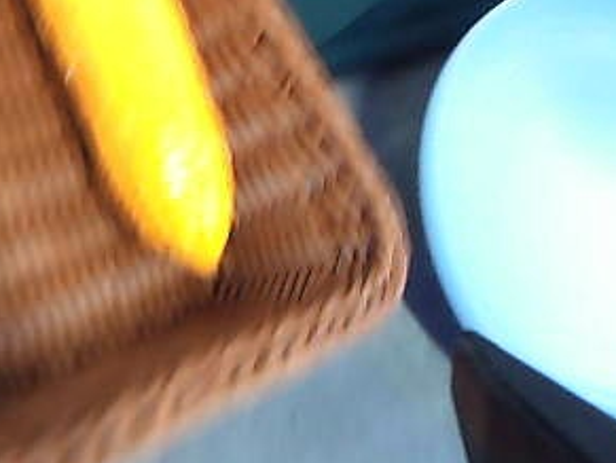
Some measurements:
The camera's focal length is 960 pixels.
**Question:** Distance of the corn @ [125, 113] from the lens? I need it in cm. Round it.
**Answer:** 31 cm.

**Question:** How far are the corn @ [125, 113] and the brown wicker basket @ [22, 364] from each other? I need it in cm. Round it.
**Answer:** 9 cm.

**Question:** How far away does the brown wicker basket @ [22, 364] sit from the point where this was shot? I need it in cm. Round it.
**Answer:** 30 cm.

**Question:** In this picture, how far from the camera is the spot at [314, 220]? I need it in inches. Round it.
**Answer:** 13 in.

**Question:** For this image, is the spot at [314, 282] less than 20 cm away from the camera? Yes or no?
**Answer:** No.

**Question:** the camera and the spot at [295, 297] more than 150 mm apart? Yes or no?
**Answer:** Yes.

